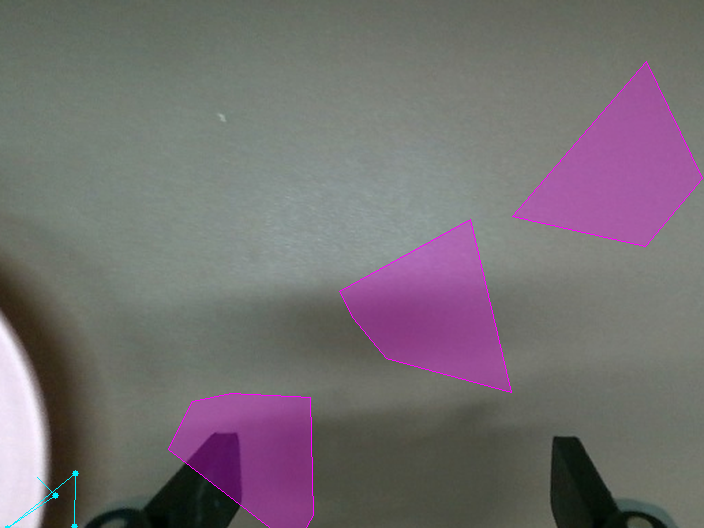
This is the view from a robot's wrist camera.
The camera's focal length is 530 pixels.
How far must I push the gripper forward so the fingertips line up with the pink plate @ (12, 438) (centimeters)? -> 2.2 centimeters
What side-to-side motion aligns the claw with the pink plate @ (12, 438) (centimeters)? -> left: 13.9 centimeters
